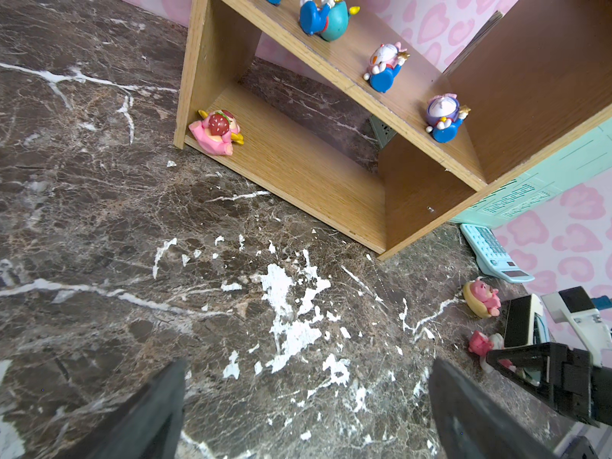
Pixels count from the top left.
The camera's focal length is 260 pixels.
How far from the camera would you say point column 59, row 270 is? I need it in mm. 205 millimetres
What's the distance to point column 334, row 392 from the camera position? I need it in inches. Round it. 10 inches
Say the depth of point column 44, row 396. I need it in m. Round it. 0.17 metres
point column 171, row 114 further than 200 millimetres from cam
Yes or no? Yes
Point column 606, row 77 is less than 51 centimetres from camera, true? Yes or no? Yes
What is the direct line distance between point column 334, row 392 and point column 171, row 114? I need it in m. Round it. 0.36 metres
